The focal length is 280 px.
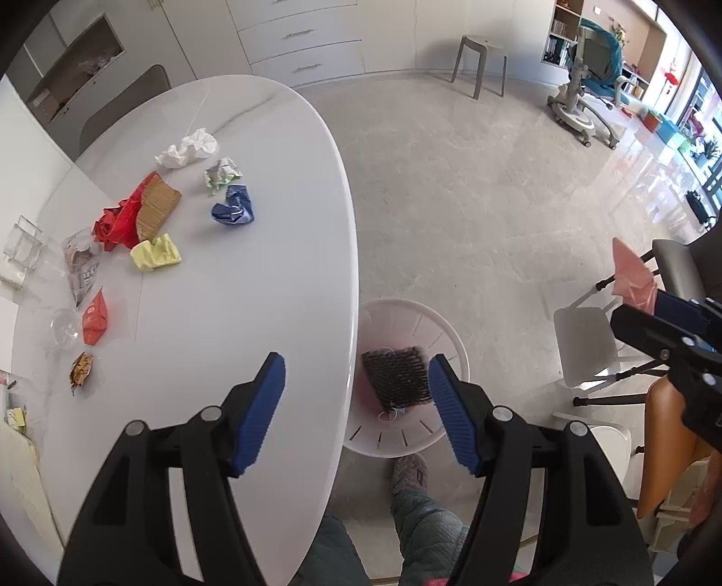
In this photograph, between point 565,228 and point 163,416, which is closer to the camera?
point 163,416

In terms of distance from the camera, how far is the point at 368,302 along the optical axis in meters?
0.45

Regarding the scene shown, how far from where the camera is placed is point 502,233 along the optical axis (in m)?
1.06

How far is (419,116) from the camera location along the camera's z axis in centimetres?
138.1

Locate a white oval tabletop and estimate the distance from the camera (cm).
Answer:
[280,252], 23.7 cm

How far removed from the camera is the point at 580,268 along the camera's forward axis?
3.161 feet

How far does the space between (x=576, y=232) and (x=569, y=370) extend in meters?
0.68

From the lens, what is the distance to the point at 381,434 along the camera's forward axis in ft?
1.51

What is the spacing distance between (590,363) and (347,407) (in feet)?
3.92

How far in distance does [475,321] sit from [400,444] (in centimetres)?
66.9

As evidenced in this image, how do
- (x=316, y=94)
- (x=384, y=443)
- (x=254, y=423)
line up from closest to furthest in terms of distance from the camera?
(x=254, y=423) < (x=384, y=443) < (x=316, y=94)

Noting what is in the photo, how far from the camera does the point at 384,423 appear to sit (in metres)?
0.53

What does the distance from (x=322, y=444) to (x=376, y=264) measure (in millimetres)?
909

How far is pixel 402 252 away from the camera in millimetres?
1064

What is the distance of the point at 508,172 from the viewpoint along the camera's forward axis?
1.18 meters

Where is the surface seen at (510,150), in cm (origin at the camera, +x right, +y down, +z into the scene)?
(87.1, -81.0, 123.9)

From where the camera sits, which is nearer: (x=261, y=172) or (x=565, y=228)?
(x=261, y=172)

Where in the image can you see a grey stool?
[480,65]

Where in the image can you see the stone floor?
(496, 203)

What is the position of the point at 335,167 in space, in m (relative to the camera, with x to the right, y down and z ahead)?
(-0.022, -0.132, 0.267)
